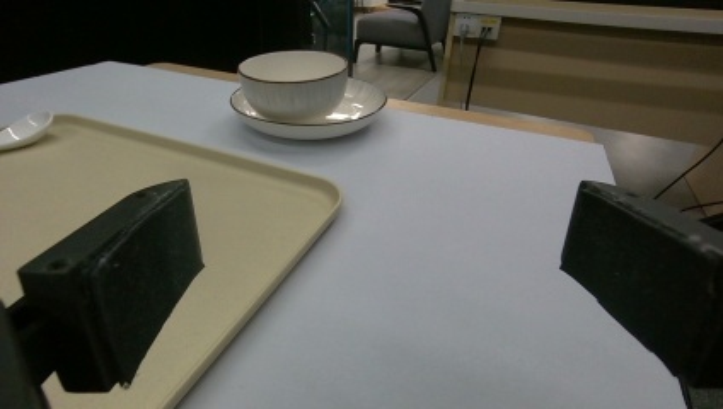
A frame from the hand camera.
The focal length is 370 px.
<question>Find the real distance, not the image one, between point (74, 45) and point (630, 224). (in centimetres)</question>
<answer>The distance is about 116.0 centimetres.</answer>
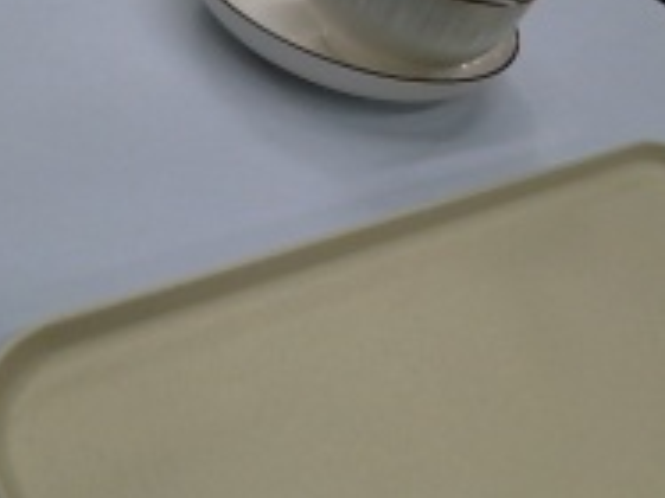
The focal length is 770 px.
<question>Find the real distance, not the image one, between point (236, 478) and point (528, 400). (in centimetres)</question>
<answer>The distance is about 11.0 centimetres.</answer>
